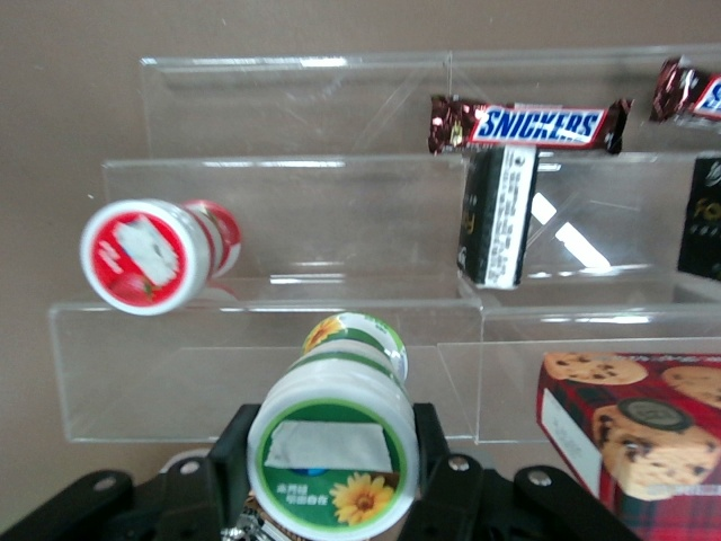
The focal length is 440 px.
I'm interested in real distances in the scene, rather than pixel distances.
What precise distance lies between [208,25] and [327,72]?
100mm

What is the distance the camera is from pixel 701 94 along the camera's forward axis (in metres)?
0.308

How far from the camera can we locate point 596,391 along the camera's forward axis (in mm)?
189

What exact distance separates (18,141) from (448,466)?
429 mm

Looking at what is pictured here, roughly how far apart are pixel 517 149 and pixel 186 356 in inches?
8.32

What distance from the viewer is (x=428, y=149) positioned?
35.5 centimetres

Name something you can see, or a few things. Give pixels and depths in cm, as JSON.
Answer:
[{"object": "gum", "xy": [335, 444], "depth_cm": 12.7}]

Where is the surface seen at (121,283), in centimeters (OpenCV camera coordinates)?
(-11.5, 0.6, 20.4)

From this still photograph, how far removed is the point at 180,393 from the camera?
23.9 cm

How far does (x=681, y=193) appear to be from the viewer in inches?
13.77

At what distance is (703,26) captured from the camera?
0.338 m

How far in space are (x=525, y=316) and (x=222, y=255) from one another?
17.3cm

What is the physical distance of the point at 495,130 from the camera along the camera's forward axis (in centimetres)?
30.7

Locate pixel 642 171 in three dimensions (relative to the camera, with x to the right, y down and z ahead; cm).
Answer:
(22.5, -8.1, 35.0)

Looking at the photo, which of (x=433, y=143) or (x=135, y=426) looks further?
(x=433, y=143)

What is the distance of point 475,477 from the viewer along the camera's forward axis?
10.0 centimetres

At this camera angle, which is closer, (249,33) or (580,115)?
(580,115)
